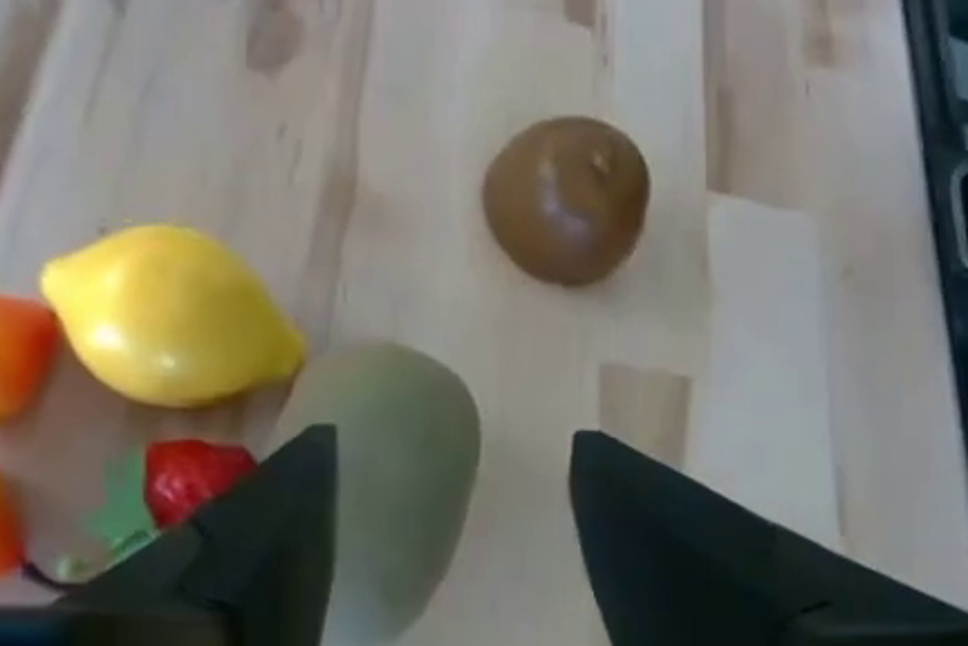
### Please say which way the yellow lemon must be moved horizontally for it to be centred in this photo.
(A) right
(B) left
(A) right

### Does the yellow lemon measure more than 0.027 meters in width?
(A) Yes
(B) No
(A) Yes

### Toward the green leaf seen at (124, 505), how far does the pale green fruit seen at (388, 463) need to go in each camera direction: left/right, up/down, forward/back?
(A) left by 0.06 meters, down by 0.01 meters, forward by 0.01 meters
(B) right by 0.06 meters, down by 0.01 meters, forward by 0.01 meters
(A) left by 0.06 meters, down by 0.01 meters, forward by 0.01 meters

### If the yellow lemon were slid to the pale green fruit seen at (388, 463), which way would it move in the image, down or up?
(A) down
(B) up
(A) down

